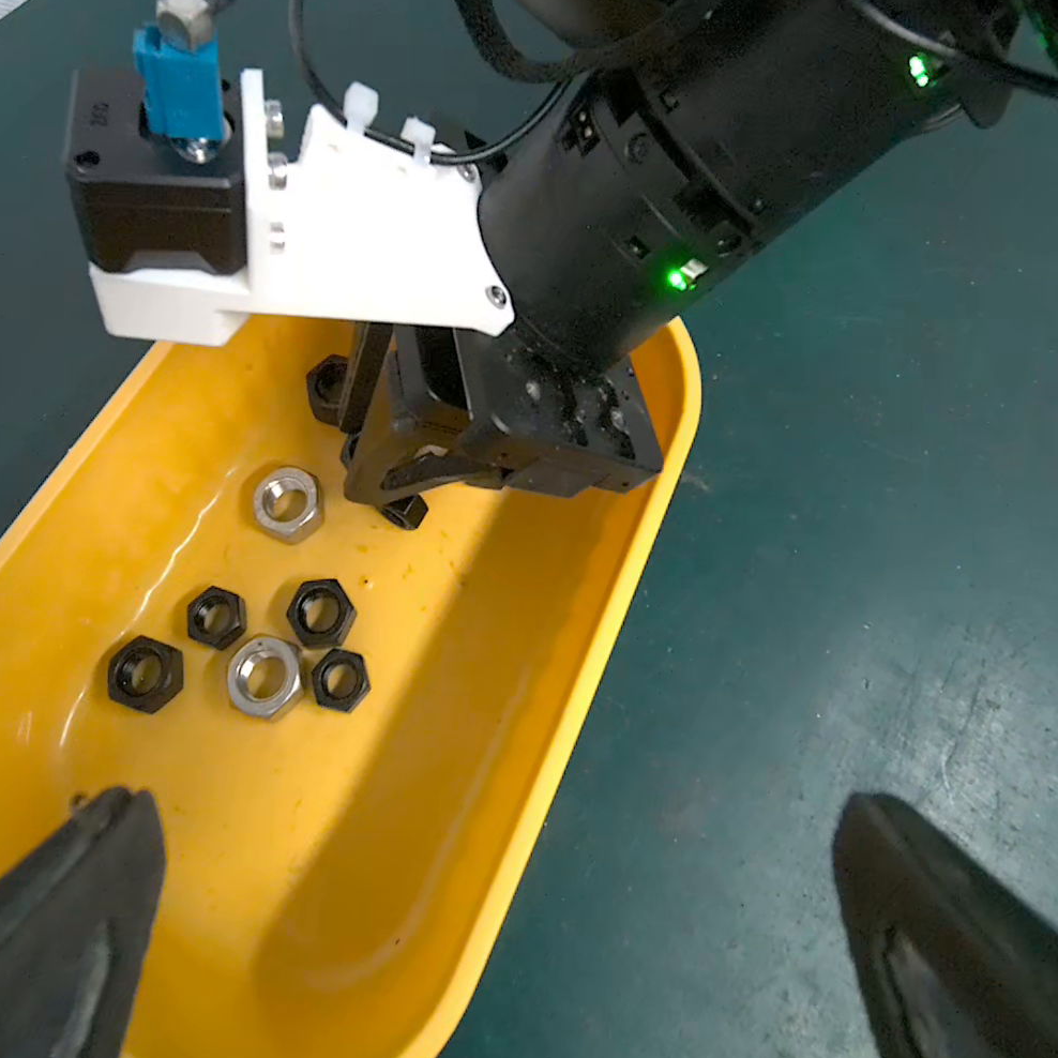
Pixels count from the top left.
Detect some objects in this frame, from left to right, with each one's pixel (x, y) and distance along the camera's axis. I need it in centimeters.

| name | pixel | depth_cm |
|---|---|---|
| black hex nut | [146, 674] | 24.6 |
| black hex nut | [216, 618] | 25.5 |
| black hex nut | [319, 613] | 25.7 |
| black hex nut | [339, 681] | 24.8 |

